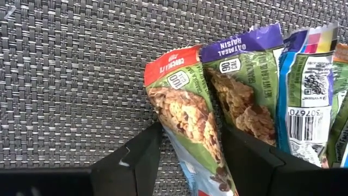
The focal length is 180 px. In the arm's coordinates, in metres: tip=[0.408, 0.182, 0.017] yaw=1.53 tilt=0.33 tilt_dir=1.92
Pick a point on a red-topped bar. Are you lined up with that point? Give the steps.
Red-topped bar: at (187, 117)
Going straight down, the gripper lands at: (191, 130)
Gap right in the image ~ -0.014 m
Gap up in the image ~ 0.018 m
Image right, in the arm's axes = (cos(yaw), sin(yaw)) = (cos(1.53), sin(1.53)) = (0.041, 0.999)
Image up, in the arm's axes = (-sin(yaw), cos(yaw)) = (-0.999, 0.041)
Move = gap right * image right + gap up * image up = -0.014 * (0.041, 0.999) + 0.018 * (-0.999, 0.041) = (-0.019, -0.013) m
Target = tip + move = (0.408, 0.182) + (-0.019, -0.013) = (0.389, 0.169) m
Length of the move = sqrt((-0.019)**2 + (-0.013)**2) = 0.023 m
Lined up (within 0.02 m)? 0.023 >= 0.02, so no
